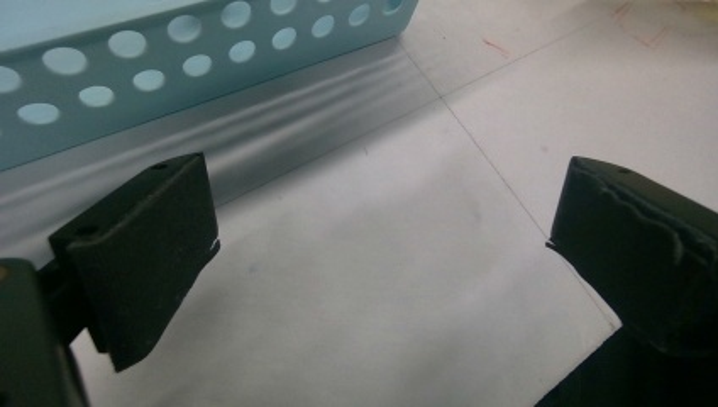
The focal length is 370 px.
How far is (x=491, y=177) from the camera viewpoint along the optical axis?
0.480 feet

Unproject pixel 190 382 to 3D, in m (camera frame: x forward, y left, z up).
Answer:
(0.107, 0.049, -0.052)

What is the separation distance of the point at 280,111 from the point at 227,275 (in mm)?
64

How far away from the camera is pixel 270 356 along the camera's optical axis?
0.11 metres

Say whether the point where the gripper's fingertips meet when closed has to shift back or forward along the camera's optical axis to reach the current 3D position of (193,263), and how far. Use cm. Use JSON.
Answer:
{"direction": "back", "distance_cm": 2.8}

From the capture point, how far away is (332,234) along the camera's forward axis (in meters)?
0.13

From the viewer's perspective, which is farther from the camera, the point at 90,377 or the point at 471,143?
the point at 471,143

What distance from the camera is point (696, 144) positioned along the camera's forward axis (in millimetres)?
169

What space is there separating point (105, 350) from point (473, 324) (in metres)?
0.10

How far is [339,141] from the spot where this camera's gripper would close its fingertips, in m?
0.04

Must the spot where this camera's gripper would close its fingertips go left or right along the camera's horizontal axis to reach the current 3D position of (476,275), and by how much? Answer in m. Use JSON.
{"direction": "right", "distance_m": 0.037}

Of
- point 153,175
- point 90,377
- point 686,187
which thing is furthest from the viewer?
point 686,187

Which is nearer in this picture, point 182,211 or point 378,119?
point 182,211

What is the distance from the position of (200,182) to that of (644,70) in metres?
0.21

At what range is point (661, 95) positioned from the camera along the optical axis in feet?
0.58

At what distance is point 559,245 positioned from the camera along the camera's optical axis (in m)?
0.09

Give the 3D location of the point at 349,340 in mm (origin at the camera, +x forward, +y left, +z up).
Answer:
(117, 3, -44)

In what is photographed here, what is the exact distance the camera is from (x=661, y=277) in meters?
0.06

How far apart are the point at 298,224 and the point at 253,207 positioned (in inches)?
0.66

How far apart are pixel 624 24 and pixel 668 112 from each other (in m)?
0.05

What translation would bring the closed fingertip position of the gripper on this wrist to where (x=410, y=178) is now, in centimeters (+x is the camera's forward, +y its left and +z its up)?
(3.3, -1.5, 0.5)

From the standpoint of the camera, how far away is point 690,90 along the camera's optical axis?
7.14 inches

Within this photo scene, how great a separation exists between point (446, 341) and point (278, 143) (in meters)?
0.09

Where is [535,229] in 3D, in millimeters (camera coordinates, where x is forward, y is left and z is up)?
(141, -68, -10)

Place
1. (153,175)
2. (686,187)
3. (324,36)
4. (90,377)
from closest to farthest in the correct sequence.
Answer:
(153,175)
(90,377)
(324,36)
(686,187)

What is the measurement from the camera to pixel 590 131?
162 millimetres

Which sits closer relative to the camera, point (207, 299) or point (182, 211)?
point (182, 211)
